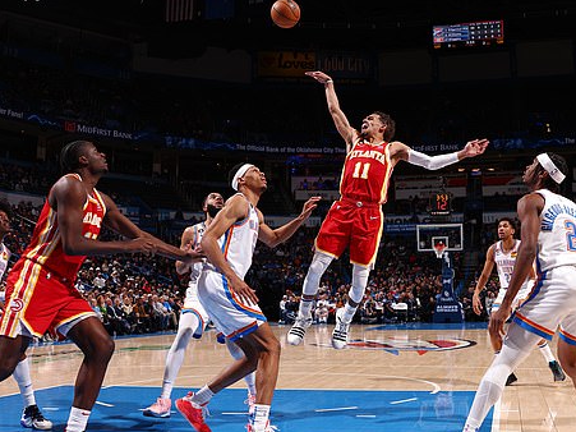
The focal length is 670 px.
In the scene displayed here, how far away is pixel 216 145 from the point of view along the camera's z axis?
35635 millimetres

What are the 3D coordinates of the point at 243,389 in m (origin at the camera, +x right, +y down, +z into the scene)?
(-0.60, 2.34, 9.19)

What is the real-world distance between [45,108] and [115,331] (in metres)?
15.2

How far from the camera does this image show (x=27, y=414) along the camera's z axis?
6280 millimetres

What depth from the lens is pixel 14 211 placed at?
1013 inches

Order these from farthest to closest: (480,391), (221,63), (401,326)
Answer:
(221,63) > (401,326) > (480,391)

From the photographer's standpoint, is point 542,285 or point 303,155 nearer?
point 542,285

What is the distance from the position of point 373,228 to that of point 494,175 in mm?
32637

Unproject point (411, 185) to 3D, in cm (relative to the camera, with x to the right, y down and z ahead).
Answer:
(710, -172, 3817)

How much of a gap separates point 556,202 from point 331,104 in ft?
10.0

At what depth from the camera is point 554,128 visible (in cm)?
3609

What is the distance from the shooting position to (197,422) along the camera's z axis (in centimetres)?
587

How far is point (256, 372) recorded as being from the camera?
5845 mm

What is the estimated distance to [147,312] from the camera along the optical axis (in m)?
21.7

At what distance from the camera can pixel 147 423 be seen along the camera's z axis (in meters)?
6.45

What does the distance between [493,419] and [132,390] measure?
15.1 ft

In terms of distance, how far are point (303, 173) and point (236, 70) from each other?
6.98m

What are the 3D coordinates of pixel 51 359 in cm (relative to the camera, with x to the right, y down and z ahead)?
(-438, 266, 1280)

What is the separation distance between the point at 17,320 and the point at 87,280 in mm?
17606

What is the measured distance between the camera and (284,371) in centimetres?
1081

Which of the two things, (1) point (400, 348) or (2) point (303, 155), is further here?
(2) point (303, 155)

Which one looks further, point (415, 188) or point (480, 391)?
point (415, 188)

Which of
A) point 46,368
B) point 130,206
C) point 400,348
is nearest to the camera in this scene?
point 46,368
